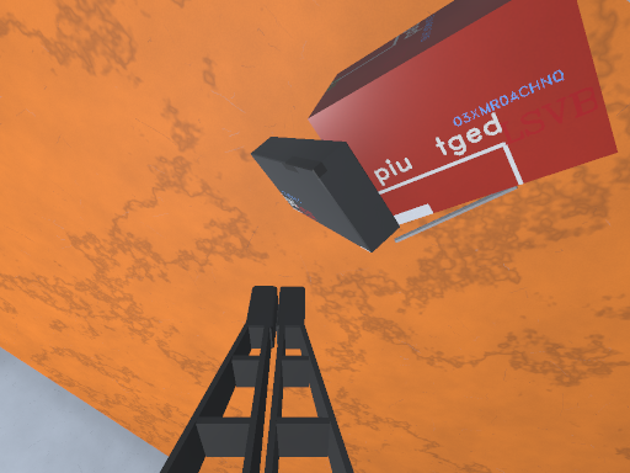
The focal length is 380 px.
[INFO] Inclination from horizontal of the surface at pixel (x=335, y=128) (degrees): 0 degrees
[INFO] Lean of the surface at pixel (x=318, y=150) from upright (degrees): 0 degrees
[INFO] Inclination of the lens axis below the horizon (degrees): 46 degrees
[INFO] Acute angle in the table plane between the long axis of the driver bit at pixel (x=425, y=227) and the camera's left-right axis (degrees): 44 degrees
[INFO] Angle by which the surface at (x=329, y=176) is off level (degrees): 45 degrees
